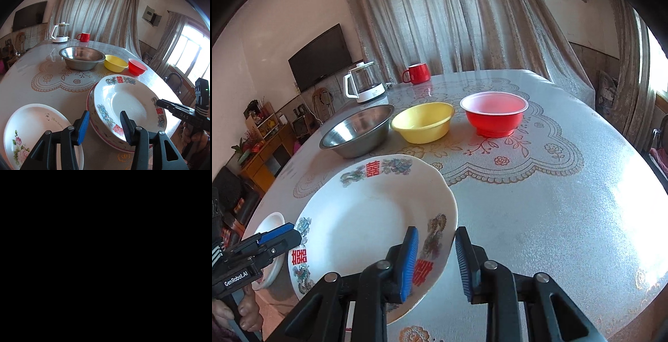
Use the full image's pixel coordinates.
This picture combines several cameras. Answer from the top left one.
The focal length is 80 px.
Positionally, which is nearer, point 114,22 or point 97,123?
point 97,123

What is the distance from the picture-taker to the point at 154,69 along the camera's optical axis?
82.33 inches

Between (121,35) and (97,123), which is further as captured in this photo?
(121,35)

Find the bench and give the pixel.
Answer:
[26,81]

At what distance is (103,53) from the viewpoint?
1.628 ft

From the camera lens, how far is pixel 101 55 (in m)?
0.301

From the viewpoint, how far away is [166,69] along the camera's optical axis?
182.7 centimetres

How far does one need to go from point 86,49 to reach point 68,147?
1.141 ft

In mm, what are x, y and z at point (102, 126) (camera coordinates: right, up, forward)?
(-2, -51, 108)

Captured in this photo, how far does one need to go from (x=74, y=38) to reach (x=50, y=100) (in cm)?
185.2

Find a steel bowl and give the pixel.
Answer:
(81, 58)

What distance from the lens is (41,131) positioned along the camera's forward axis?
9.6cm

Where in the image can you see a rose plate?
[32,121]

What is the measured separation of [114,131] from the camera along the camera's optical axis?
10.3cm

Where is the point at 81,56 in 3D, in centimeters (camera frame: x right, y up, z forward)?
(-9.6, 14.8, 30.7)

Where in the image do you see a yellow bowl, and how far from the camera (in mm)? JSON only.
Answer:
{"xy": [114, 64], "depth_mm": 286}

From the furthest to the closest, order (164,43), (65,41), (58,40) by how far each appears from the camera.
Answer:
1. (164,43)
2. (65,41)
3. (58,40)

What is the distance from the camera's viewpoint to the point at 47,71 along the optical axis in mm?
216

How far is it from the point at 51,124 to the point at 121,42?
1.979 meters

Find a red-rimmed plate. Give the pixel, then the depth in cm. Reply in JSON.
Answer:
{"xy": [92, 114], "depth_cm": 12.5}

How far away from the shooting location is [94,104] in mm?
127

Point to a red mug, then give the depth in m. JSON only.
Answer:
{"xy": [84, 37], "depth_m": 0.586}

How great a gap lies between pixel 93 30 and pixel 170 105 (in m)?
1.954
